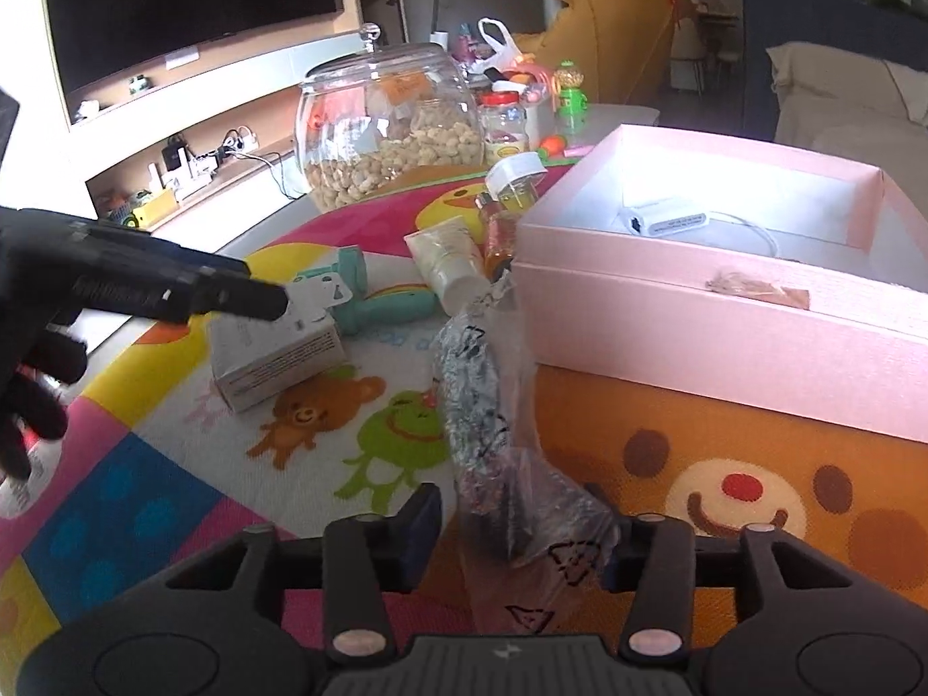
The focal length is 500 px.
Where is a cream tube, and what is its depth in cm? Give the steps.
Position in the image: (447, 254)
Edge pixels: (423, 279), (479, 252)
Size in pixels = √((479 - 423)² + (279 - 252)²) = 62 px
Real size ≈ 3.4 cm
Depth = focal length × real size / size in pixels = 500 × 3.4 / 62 = 27.4 cm
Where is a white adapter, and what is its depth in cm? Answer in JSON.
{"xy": [669, 224], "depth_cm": 31.3}
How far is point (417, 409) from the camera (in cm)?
21.6
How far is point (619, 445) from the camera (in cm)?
18.9
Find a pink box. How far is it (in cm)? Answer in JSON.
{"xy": [736, 355], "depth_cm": 18.2}
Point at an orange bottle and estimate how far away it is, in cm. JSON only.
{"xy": [501, 227], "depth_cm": 29.0}
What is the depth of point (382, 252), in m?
0.34
